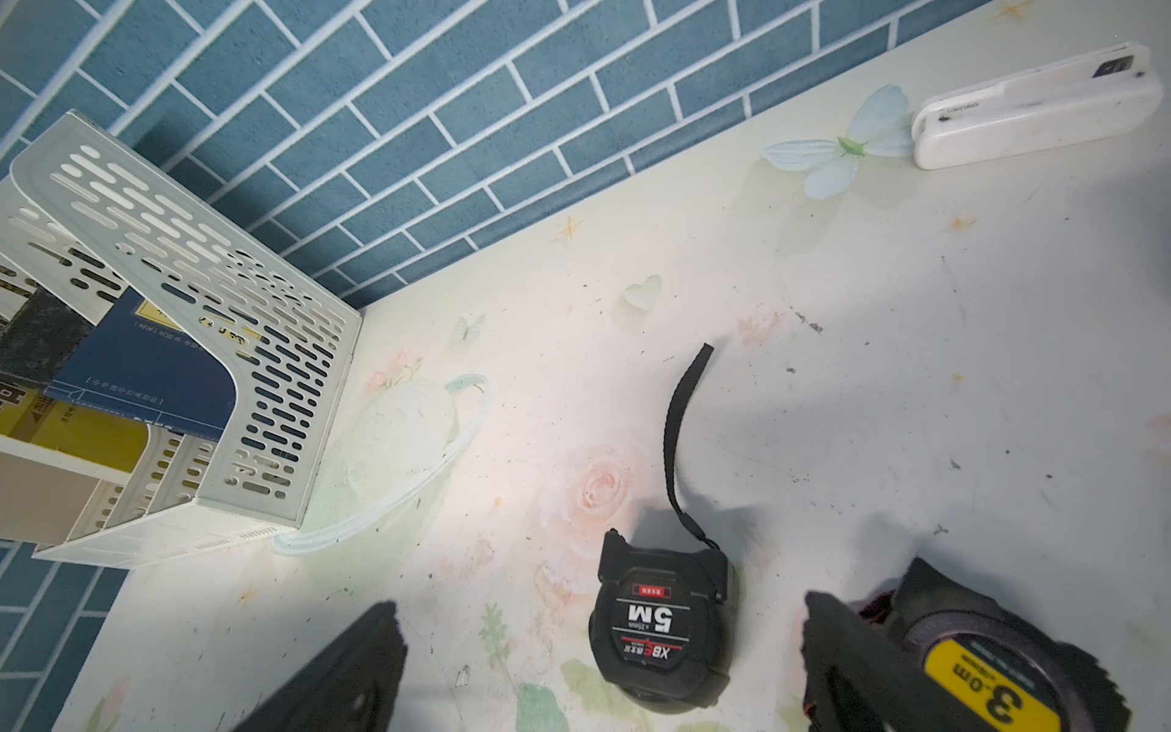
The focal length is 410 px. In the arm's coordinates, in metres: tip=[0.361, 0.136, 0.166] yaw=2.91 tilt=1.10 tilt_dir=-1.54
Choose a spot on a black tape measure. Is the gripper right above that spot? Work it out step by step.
Black tape measure: at (665, 611)
Where the gripper would land: (712, 641)
Offset right in the picture ≈ -0.020 m
Offset up in the picture ≈ 0.012 m
Picture right, in the arm's axes = (cos(yaw), sin(yaw)) = (cos(2.91), sin(2.91)) = (-0.973, 0.230)
Picture up, in the arm's axes = (-sin(yaw), cos(yaw)) = (-0.230, -0.973)
Move = offset right × picture right + offset up × picture up = -0.020 × (-0.973, 0.230) + 0.012 × (-0.230, -0.973) = (0.017, -0.016) m
New position = tip + move = (0.361, 0.136) + (0.017, -0.016) = (0.378, 0.120) m
Distance to move = √(0.017² + (-0.016)²) = 0.023 m
Lined up (within 0.02 m)? 0.023 ≥ 0.02, so no
